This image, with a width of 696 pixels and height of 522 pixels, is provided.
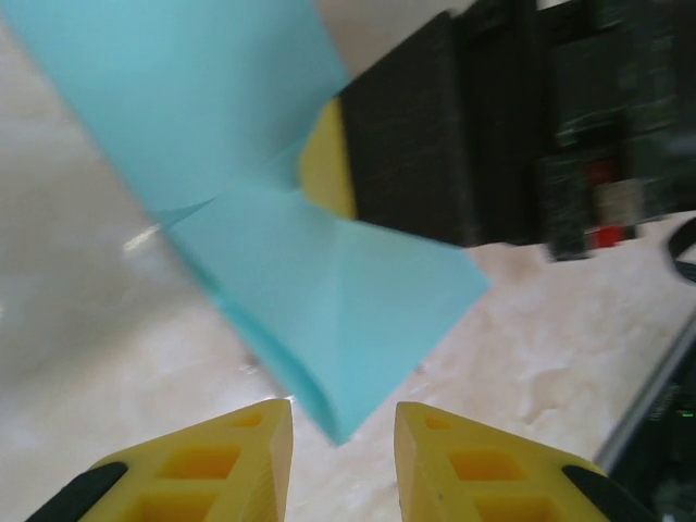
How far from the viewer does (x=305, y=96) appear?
16.4 cm

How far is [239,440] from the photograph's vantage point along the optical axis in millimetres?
71

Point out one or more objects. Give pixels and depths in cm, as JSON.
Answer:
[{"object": "blurred black plastic housing", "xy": [501, 120], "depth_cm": 9.8}, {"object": "small red patches", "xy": [608, 236], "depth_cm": 9.3}]

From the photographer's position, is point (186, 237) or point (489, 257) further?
point (489, 257)

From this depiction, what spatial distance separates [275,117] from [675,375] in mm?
362

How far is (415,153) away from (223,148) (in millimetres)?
72

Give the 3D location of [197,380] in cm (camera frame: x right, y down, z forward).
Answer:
(-4.9, 3.9, 14.4)

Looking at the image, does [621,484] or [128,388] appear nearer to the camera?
[128,388]

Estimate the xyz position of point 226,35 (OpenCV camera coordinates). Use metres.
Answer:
(-0.040, -0.080, 0.147)

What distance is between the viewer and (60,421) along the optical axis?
4.86 inches

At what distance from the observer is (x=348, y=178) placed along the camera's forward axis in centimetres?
12.6

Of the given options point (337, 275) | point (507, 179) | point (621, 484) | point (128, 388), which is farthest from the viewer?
point (621, 484)

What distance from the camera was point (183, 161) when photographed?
14.0 cm

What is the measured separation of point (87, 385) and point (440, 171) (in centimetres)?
11.9

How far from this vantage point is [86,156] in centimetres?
12.6

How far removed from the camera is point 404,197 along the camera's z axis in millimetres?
114

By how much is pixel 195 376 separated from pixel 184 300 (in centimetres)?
2.6

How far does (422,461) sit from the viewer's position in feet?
0.217
